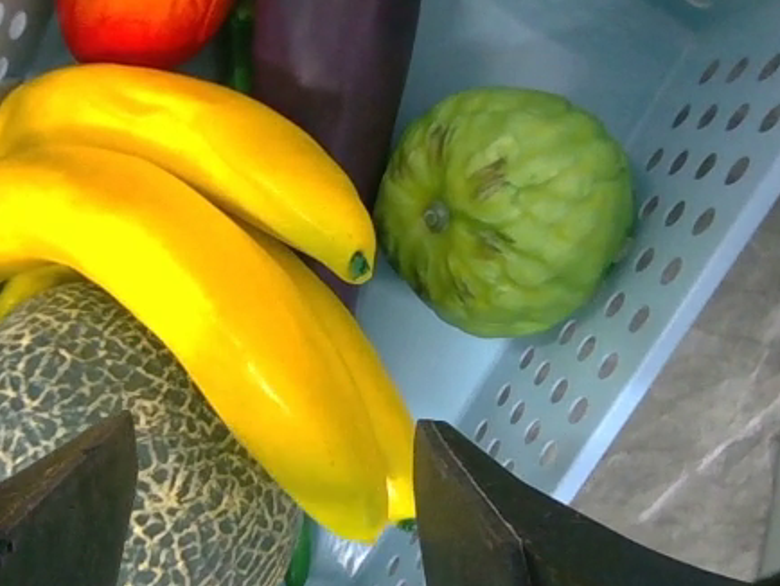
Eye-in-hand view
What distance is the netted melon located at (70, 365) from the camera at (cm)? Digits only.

18.4

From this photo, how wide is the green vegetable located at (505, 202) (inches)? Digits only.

2.6

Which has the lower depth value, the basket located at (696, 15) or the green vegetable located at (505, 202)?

green vegetable

